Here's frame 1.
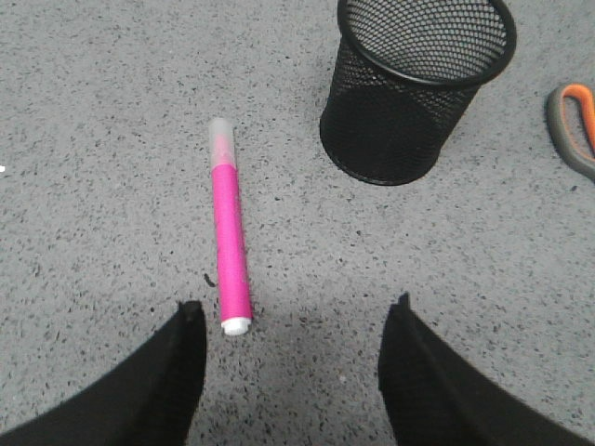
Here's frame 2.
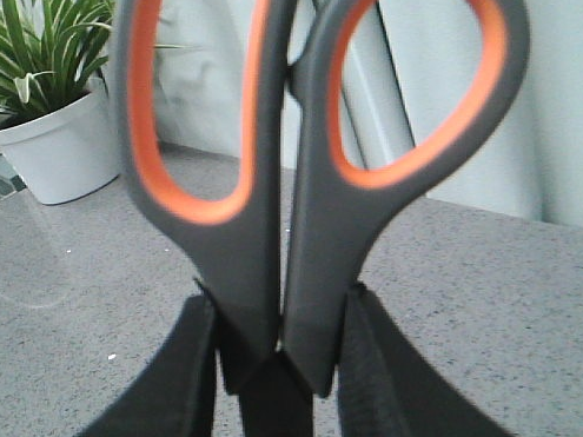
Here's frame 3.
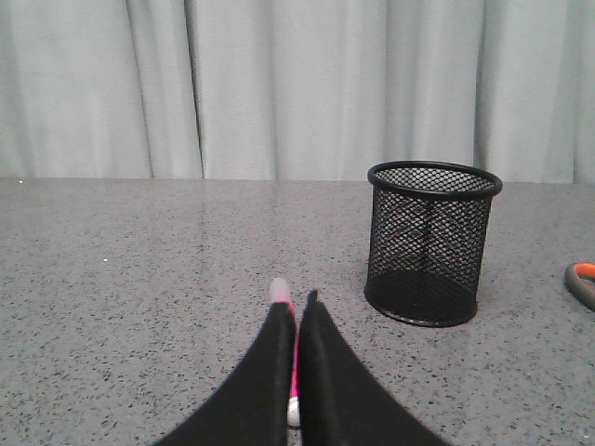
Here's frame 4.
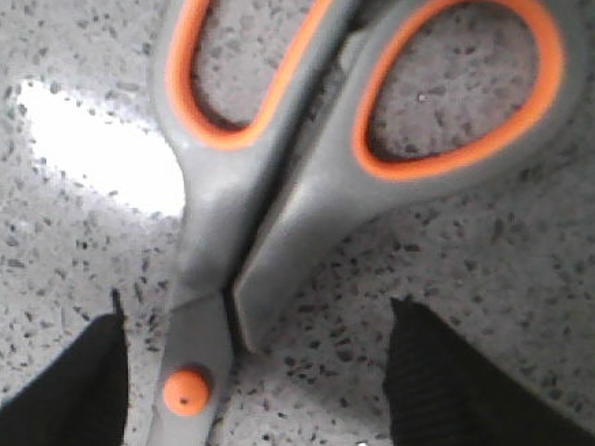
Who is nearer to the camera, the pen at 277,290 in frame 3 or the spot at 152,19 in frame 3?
The pen at 277,290 in frame 3.
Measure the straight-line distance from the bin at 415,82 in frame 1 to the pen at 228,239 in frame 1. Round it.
12 cm.
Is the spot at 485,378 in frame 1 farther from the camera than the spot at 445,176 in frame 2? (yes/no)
No.
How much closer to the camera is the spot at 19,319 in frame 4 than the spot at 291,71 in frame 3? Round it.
51 cm.
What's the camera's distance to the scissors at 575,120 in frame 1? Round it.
32 cm.
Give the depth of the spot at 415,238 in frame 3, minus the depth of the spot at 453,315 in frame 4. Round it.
16 cm.
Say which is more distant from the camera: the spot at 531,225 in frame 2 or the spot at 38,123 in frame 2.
The spot at 38,123 in frame 2.
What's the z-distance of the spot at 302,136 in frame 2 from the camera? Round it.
11 cm.
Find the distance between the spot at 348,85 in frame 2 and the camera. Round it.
56 cm.
